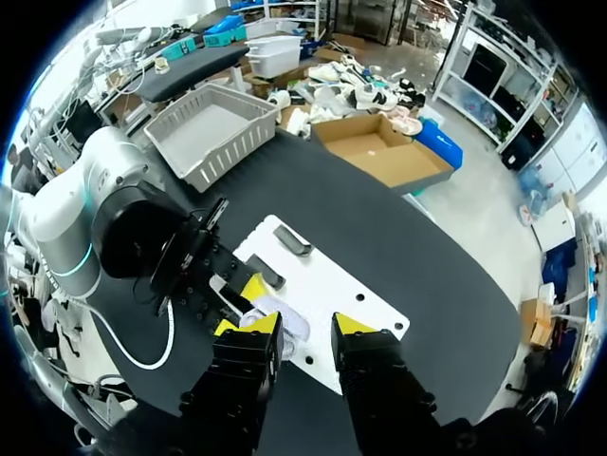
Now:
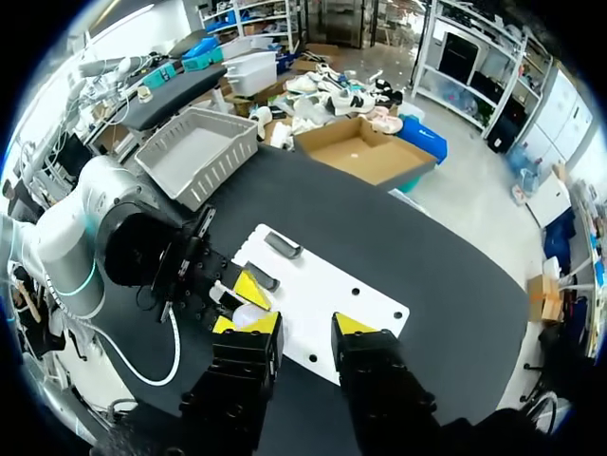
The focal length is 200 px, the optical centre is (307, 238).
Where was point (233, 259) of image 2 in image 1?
[238, 251]
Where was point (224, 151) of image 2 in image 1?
[240, 133]
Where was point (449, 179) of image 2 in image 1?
[459, 188]
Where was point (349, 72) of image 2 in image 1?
[374, 67]
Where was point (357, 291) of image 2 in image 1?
[361, 297]
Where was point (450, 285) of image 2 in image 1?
[451, 301]
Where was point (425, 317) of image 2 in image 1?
[424, 330]
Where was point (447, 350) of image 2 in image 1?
[439, 364]
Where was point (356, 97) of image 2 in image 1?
[379, 93]
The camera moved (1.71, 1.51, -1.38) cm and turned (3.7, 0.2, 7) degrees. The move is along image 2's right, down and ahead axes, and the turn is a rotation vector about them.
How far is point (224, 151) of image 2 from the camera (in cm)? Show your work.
Same point in image 1: (240, 133)
Lens distortion: too large to triangulate
Depth ≈ 34.7 cm
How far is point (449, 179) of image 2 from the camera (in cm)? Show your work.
Same point in image 1: (459, 188)
Lens distortion: too large to triangulate
Depth ≈ 136.7 cm
